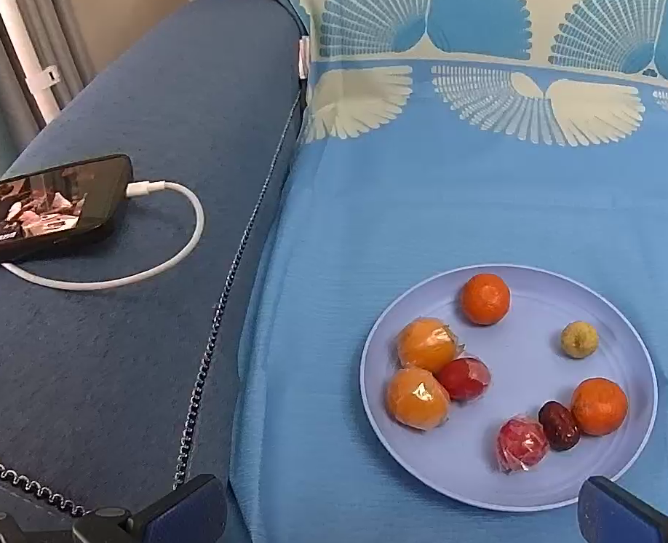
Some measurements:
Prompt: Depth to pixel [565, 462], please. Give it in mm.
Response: 298

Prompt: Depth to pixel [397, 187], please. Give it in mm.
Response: 533

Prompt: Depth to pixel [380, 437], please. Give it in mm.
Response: 310

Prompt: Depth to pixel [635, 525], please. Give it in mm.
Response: 92

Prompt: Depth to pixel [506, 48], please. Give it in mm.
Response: 634

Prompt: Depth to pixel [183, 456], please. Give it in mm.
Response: 289

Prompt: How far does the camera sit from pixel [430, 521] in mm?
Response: 288

